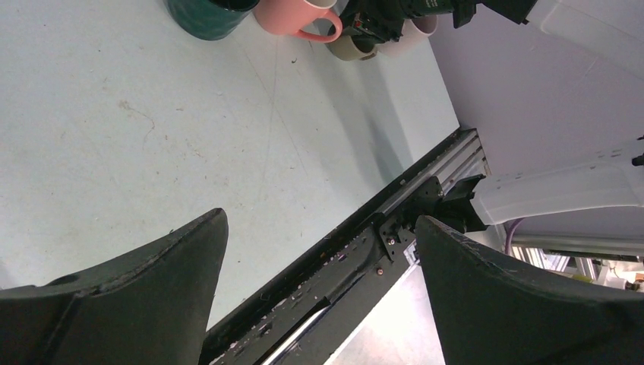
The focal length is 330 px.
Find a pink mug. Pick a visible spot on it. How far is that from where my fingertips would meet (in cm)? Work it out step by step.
Where the fingertips would meet: pixel (320, 222), depth ~ 14.9 cm
Pink mug: pixel (294, 19), depth ~ 41.5 cm
Ahead = object depth - fingertip depth = 41.5 - 14.9 = 26.6 cm
Right of the fingertips ~ -3.6 cm
Down from the fingertips ~ -22.7 cm
Straight-line distance = sqrt(ahead**2 + right**2 + down**2) = sqrt(26.6**2 + (-3.6)**2 + (-22.7)**2) = 35.2 cm
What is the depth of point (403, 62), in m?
0.638
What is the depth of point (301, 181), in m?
0.477
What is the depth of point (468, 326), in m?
0.095
